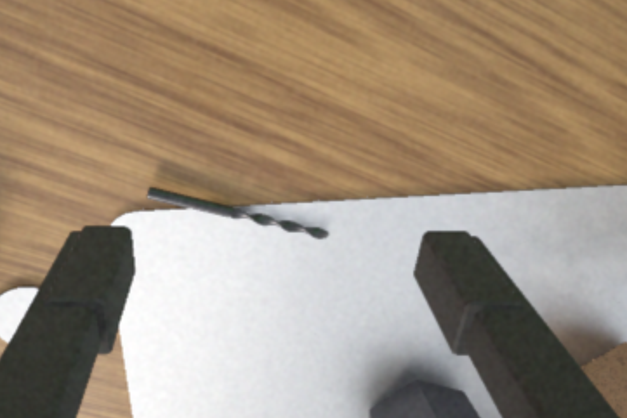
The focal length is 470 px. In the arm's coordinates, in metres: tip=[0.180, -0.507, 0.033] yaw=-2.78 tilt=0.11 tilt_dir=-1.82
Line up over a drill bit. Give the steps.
Drill bit: at (231, 212)
Going straight down, the gripper lands at: (258, 177)
Gap right in the image ≈ -0.008 m
Gap up in the image ≈ -0.009 m
Image right, in the arm's axes = (cos(yaw), sin(yaw)) = (cos(-2.78), sin(-2.78)) = (-0.935, -0.354)
Image up, in the arm's axes = (-sin(yaw), cos(yaw)) = (0.354, -0.935)
Move = gap right · image right + gap up · image up = -0.008 · (-0.935, -0.354) + (-0.009) · (0.354, -0.935) = (0.004, 0.011) m
New position = tip + move = (0.180, -0.507) + (0.004, 0.011) = (0.184, -0.496) m
Length of the move = √(0.004² + 0.011²) = 0.012 m
Lined up before the move (within 0.02 m)? 0.012 < 0.02, so yes
